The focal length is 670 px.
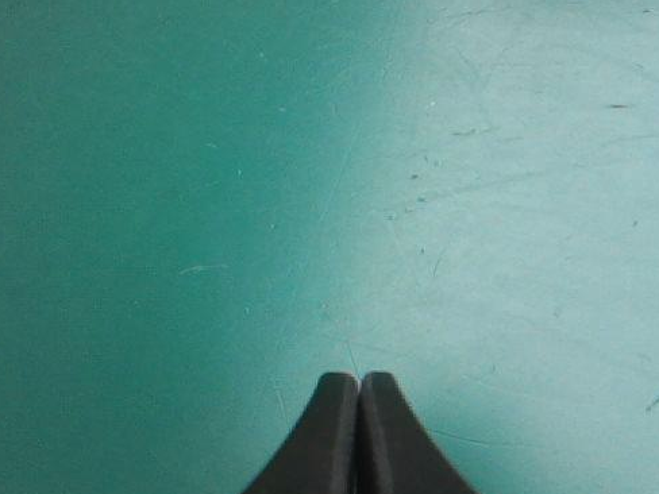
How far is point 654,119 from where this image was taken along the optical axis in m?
0.202

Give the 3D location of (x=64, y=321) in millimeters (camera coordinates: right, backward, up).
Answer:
(-86, -221, -24)

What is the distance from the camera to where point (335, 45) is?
0.746 feet

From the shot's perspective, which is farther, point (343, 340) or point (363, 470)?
point (343, 340)

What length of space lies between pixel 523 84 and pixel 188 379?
0.462 feet

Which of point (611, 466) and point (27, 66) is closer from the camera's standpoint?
point (611, 466)

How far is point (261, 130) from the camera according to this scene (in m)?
0.225

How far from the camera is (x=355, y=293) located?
20.5 cm

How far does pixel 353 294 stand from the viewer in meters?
0.205

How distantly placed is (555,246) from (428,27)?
0.277 feet

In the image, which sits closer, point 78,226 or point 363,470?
point 363,470

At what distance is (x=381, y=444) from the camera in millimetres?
92

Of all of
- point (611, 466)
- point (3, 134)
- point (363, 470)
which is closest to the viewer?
point (363, 470)

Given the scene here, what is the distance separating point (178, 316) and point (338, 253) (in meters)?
0.055

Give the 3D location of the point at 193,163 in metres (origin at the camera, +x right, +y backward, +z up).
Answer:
(-0.046, -0.226, 0.028)

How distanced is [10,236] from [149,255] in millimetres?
51

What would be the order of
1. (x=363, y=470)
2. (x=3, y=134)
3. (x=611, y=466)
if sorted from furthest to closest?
(x=3, y=134)
(x=611, y=466)
(x=363, y=470)

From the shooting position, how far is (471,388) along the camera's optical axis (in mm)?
193

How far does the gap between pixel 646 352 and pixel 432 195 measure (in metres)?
0.076

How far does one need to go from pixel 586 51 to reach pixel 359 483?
0.541ft

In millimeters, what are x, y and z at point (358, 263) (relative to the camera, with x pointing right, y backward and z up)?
(9, -207, -5)

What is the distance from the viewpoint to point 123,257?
0.731ft

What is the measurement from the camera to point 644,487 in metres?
0.178
